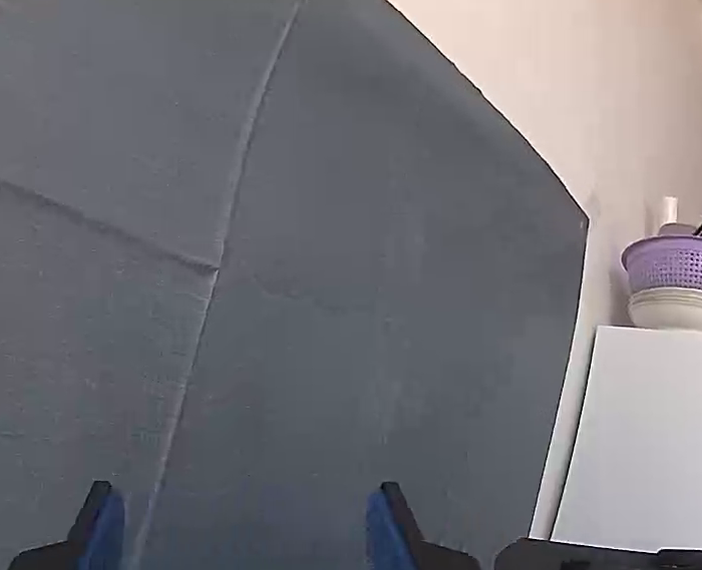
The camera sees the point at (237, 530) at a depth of 41.1 centimeters.
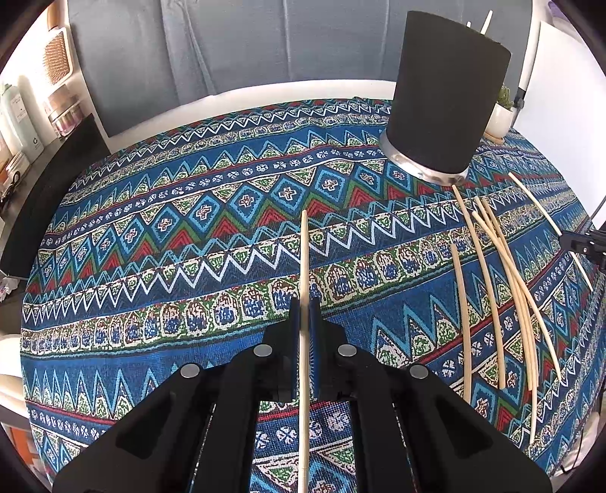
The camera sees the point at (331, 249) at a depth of 15.9 centimeters.
